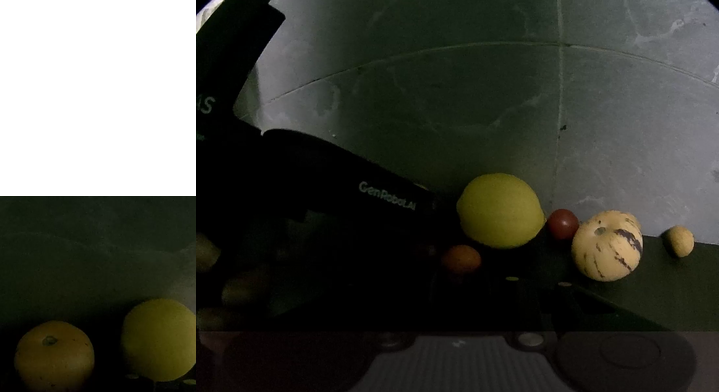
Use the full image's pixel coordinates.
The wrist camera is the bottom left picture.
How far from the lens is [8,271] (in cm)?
12.7

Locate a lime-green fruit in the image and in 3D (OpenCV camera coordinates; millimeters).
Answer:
[160,340], at (37, 27, 154)

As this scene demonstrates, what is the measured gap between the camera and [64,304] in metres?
0.159

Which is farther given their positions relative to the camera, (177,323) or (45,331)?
(177,323)

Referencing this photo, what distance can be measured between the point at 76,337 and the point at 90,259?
4.0 centimetres

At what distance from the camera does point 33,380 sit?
12.1 cm

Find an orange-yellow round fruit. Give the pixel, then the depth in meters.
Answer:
[54,358], 0.123 meters

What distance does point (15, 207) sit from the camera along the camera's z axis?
3.88 inches

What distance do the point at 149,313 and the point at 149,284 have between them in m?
0.017

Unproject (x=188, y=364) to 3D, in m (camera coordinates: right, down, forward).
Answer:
(0.056, 0.043, 0.156)

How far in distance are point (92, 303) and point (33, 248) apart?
5.8 cm

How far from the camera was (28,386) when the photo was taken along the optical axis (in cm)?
12.2

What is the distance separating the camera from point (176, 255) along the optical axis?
0.462 feet

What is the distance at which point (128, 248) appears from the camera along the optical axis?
13.0cm

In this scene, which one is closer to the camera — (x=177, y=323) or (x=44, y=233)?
(x=44, y=233)

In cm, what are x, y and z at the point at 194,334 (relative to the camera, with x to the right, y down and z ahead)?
(6.0, 2.5, 16.0)

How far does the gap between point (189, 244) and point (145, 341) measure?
6.1 cm

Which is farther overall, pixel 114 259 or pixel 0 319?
pixel 0 319

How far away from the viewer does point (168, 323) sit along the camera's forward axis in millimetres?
157
